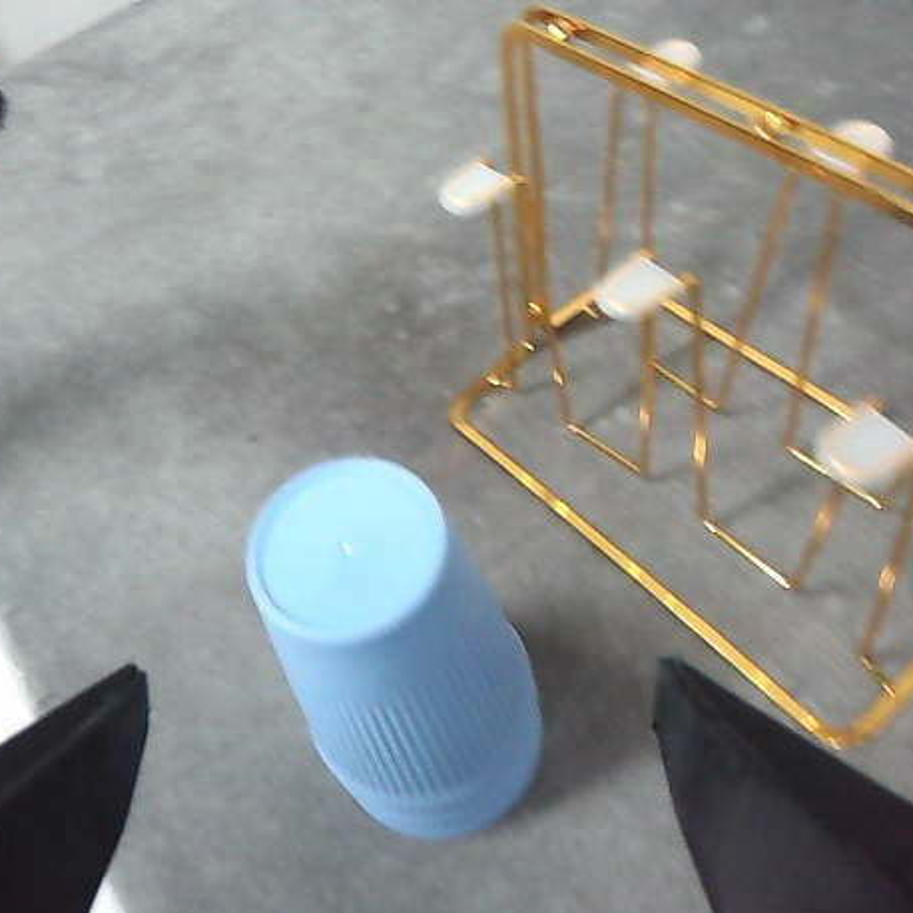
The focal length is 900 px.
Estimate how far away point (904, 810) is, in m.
0.083
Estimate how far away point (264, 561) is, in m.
0.251
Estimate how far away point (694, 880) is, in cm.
31.5
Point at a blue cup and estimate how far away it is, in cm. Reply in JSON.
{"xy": [395, 642], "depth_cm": 24.0}
